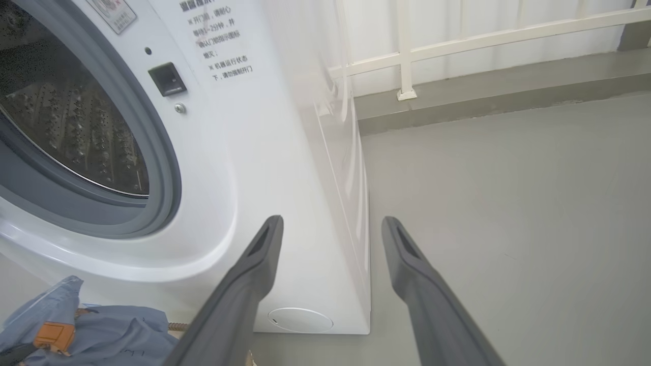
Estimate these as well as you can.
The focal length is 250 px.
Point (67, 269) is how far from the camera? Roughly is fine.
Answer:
37 cm
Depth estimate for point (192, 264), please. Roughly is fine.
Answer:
34 cm
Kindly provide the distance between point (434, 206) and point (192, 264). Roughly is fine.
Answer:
54 cm
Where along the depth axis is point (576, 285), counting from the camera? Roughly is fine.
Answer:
40 cm
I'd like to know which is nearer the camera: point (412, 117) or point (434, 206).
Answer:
Point (434, 206)
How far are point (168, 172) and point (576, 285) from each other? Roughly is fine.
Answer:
62 cm
